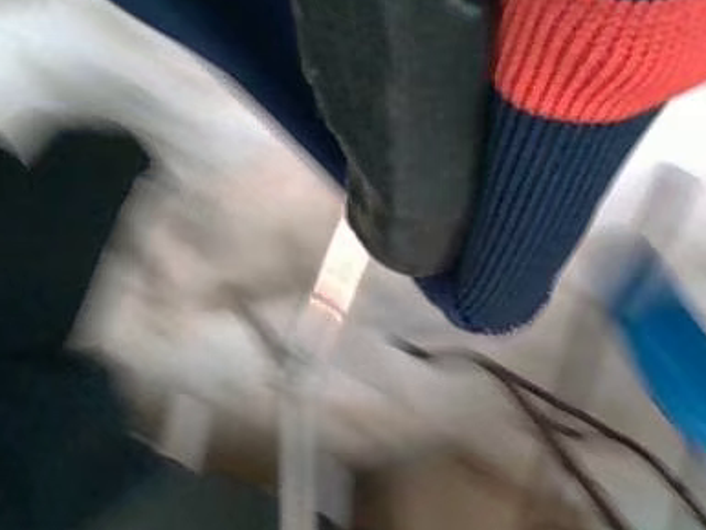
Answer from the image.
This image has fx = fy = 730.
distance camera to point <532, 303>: 0.090 metres.
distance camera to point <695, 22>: 0.063 metres.
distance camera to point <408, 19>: 0.070 metres.
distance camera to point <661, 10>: 0.061 metres.
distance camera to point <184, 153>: 1.115 metres.
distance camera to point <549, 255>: 0.077 metres.
